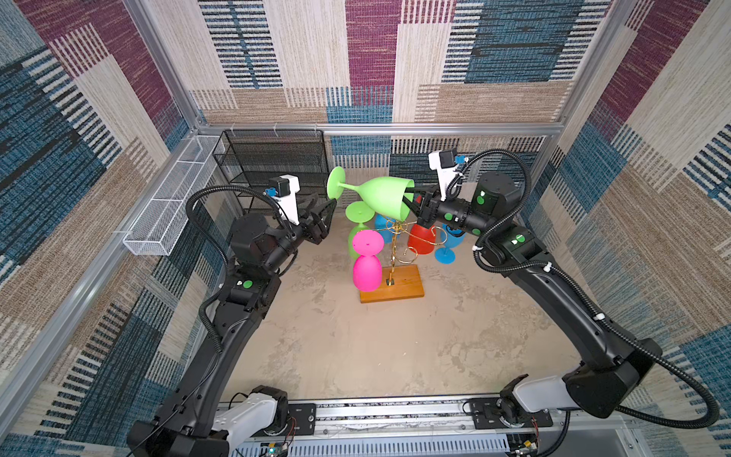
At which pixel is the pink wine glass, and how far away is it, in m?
(368, 243), 0.685 m
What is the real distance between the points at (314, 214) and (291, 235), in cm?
6.0
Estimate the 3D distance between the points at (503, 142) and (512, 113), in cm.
11.3
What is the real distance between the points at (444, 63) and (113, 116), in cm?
83.6
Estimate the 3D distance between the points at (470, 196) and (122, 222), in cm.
116.2
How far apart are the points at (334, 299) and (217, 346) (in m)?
0.55
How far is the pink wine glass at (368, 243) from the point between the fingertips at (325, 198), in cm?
14.5
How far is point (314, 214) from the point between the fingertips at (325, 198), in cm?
9.1
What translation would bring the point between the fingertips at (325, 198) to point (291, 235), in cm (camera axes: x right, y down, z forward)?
-5.5, 8.3, -8.0
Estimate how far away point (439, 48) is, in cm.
79.0
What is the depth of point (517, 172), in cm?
113.7
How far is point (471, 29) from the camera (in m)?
0.76
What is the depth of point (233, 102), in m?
0.90
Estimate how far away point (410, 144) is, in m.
1.04
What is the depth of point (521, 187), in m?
1.19
